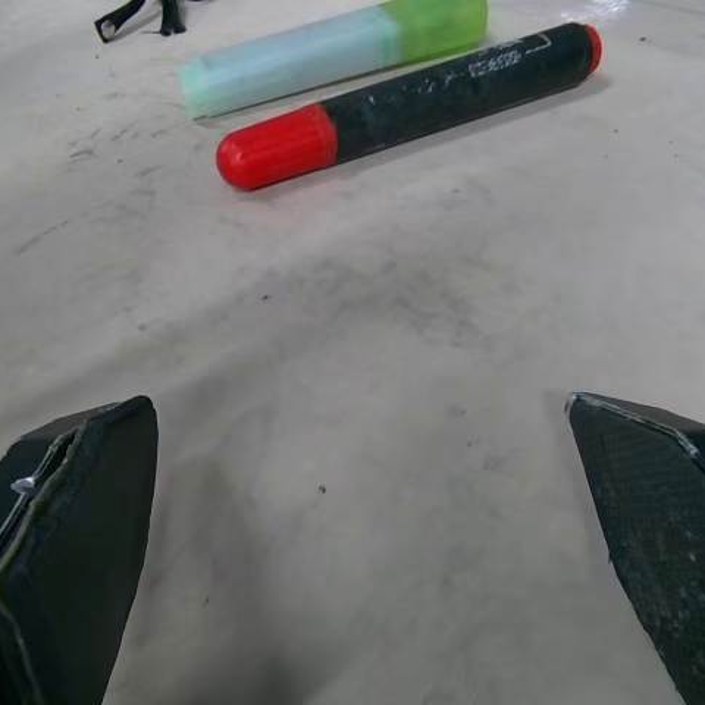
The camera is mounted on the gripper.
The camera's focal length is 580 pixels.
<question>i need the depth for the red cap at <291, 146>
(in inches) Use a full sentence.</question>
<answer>The distance between the lens and the red cap at <291, 146> is 6.0 inches.</answer>
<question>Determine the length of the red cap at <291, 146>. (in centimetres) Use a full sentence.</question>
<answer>The overall length of the red cap at <291, 146> works out to 3.3 centimetres.</answer>
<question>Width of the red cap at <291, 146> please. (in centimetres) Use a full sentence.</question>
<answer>The physical width of the red cap at <291, 146> comes out to 1.6 centimetres.</answer>
